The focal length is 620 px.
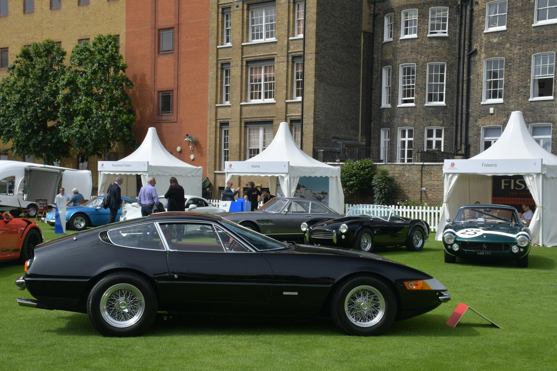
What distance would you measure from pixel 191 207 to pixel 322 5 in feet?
62.2

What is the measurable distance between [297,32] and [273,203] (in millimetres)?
18231

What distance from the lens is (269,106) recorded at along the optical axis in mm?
34062

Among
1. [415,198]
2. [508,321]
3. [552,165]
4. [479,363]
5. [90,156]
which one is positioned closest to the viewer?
[479,363]

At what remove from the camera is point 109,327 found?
6.61 metres

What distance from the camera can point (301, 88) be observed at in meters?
32.7

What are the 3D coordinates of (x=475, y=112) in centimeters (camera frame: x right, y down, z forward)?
(1008, -374, 3161)

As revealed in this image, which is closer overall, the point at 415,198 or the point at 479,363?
the point at 479,363

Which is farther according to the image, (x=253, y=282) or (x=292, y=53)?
(x=292, y=53)

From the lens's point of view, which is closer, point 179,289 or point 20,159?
point 179,289

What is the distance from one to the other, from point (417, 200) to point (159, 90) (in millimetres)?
17726

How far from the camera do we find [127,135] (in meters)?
37.4

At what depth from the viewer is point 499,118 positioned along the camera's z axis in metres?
30.8

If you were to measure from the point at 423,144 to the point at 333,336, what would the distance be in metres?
27.0

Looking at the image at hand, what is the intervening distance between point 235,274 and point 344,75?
93.7 ft

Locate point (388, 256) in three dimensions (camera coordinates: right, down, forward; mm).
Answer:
(2736, 1766, 15430)

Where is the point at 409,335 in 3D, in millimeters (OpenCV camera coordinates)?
(1497, 1714, 7070)

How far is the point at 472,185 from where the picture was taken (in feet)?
72.5

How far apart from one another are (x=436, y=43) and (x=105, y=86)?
19.1 metres

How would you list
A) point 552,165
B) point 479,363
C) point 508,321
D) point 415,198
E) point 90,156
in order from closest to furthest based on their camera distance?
1. point 479,363
2. point 508,321
3. point 552,165
4. point 415,198
5. point 90,156

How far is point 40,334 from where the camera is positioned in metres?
6.84

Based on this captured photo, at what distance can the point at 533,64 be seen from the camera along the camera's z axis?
29.9 metres

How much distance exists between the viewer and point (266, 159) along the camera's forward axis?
2439 centimetres
